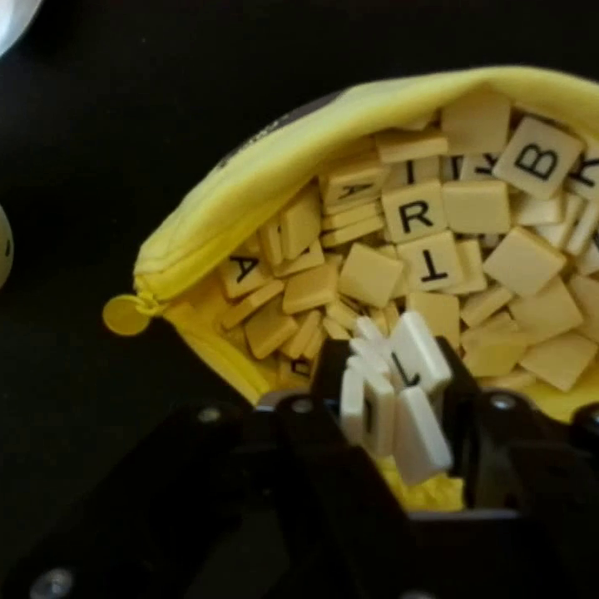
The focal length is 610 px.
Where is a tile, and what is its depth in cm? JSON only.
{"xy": [541, 152], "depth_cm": 17.4}
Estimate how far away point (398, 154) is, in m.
0.173
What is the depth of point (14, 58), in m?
0.207
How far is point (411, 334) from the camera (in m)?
0.155
